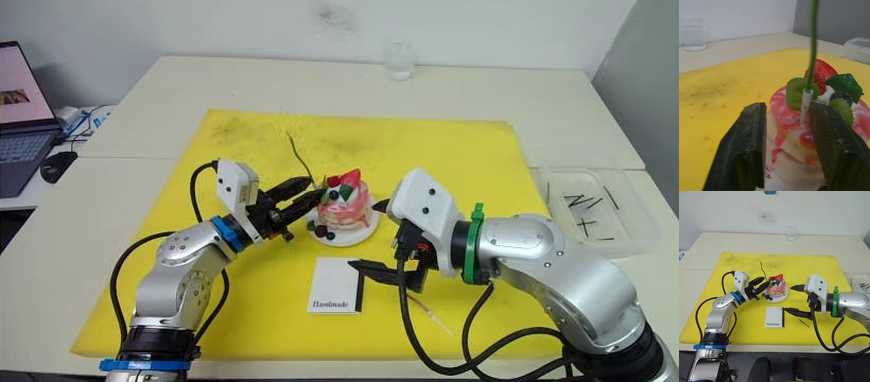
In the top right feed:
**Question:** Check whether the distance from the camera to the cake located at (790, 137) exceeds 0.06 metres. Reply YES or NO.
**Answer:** YES

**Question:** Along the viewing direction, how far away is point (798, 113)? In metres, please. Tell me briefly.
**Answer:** The camera's distance to point (798, 113) comes out to 0.103 metres.

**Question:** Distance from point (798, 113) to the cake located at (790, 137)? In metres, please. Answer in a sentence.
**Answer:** A string stretched from the cake located at (790, 137) to point (798, 113) would measure 0.016 metres.

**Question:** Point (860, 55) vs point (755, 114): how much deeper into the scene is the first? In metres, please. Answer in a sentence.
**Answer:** From the viewpoint, point (860, 55) is farther than point (755, 114) by approximately 0.385 metres.

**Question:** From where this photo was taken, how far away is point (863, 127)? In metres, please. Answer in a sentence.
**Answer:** From the look of it, point (863, 127) is 0.104 metres from the camera.

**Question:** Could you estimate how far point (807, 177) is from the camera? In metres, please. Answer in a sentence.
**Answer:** Seen from the camera, point (807, 177) lies at a depth of 0.117 metres.

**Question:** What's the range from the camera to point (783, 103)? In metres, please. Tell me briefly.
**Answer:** Point (783, 103) sits 0.112 metres from the camera.

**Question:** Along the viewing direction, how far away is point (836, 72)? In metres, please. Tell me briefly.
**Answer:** The z-distance from the camera to point (836, 72) is 0.129 metres.

